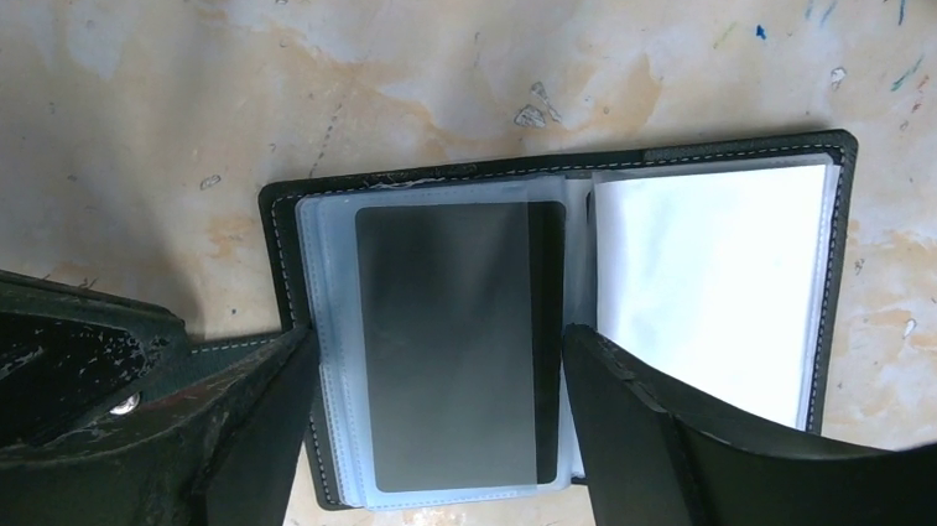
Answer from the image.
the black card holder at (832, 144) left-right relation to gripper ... right
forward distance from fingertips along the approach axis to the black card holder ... 3.6 cm
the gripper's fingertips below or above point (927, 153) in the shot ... below
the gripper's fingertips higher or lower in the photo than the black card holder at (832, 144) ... lower
